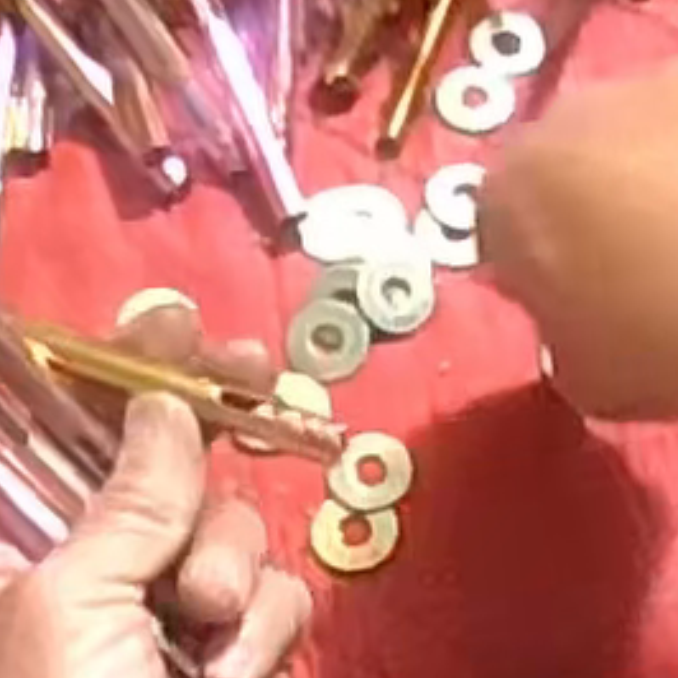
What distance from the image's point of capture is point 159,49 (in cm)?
46.2

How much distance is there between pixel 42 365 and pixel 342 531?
3.65 inches

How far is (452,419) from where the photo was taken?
17.01 inches

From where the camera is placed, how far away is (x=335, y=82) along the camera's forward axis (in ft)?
1.561

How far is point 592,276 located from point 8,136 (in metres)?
0.208

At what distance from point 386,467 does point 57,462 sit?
3.77 inches

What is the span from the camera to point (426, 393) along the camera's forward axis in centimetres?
43.6

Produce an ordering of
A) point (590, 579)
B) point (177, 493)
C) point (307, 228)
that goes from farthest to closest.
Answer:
point (307, 228) → point (590, 579) → point (177, 493)

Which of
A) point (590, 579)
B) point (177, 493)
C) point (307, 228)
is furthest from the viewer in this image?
point (307, 228)

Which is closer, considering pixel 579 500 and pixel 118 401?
pixel 118 401

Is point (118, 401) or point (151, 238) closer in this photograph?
point (118, 401)

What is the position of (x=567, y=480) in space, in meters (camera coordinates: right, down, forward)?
(0.058, 0.036, 0.423)

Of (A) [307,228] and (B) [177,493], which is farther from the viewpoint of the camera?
(A) [307,228]

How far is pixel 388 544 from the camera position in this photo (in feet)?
1.379

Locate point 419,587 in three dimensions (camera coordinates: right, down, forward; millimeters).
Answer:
(20, 62, 416)

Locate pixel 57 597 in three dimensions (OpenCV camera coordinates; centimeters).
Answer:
(-5.4, 5.0, 32.8)

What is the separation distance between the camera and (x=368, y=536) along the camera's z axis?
0.421 m

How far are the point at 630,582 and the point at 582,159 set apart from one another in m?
0.130

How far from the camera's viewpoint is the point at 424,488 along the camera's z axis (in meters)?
0.426

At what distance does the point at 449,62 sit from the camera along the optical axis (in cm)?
49.0

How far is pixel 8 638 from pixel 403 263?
6.64 inches

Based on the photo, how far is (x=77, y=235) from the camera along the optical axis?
461 mm
